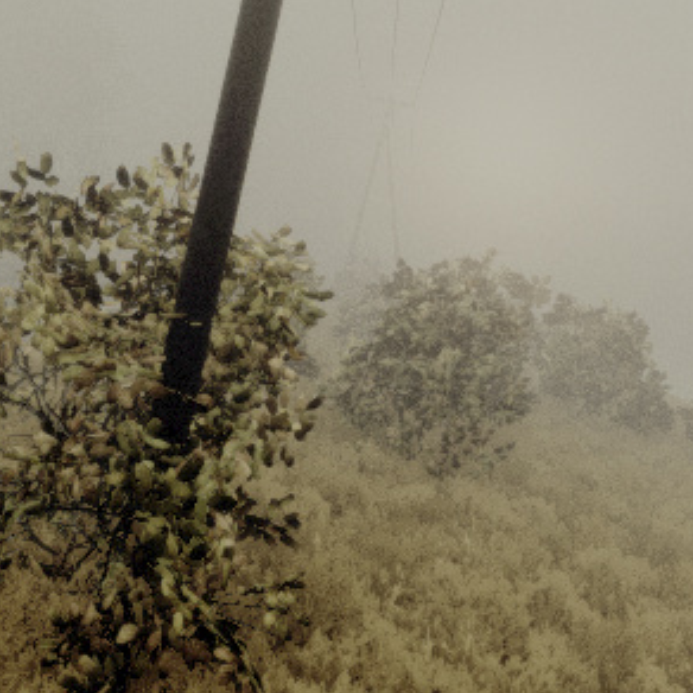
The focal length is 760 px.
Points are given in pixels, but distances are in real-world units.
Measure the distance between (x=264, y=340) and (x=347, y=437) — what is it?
6510mm

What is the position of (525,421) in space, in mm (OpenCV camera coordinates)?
(3806, 1522, 17582)

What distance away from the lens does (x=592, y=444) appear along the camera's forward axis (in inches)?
662

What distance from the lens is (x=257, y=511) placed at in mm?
8977

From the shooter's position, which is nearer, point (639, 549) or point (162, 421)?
point (162, 421)

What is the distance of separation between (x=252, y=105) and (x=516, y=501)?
7.73 m

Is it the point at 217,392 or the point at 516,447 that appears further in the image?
the point at 516,447

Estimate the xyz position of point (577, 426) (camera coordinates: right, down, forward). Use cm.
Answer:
(457, 149, 1640)

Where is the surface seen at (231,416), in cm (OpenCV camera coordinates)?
(-85, 48, 550)

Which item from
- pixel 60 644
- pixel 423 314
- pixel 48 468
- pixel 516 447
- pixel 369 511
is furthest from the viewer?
pixel 516 447

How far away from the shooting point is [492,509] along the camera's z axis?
34.0 ft

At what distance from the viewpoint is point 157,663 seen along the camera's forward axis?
4.81 meters

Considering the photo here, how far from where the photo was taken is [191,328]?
15.5 feet

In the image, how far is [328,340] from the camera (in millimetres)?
22412

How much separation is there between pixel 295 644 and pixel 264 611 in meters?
0.42

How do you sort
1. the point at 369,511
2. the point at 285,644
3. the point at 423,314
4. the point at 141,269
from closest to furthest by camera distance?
1. the point at 141,269
2. the point at 285,644
3. the point at 369,511
4. the point at 423,314

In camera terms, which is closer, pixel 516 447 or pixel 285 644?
pixel 285 644

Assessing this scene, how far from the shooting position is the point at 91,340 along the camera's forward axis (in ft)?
15.6

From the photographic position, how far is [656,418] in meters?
19.0

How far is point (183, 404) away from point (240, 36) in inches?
91.9
